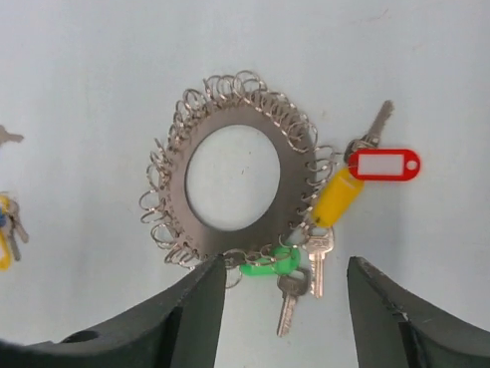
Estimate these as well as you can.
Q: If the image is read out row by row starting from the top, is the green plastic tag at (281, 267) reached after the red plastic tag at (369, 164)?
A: yes
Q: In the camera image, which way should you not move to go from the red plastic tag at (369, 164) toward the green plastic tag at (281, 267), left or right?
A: right
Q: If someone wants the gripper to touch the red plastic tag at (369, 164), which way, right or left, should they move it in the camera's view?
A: right
